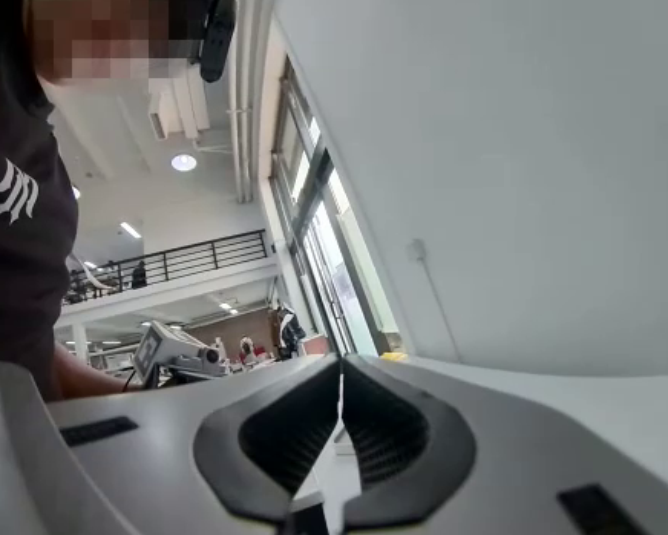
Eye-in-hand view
The z-distance from the camera to the surface at (x=193, y=212) is 17 feet.
Seen from the camera, the surface at (x=149, y=233) lies at a depth of 15 feet.
A string stretched from the surface at (x=203, y=129) to the surface at (x=196, y=327) would measure 19 feet.
The surface at (x=359, y=46) and the surface at (x=149, y=233) are 20 feet apart.
From the viewpoint of this photo, the surface at (x=291, y=253) is 15 feet away.
The surface at (x=196, y=327) is more remote from the camera than the surface at (x=328, y=65) by 18 feet.
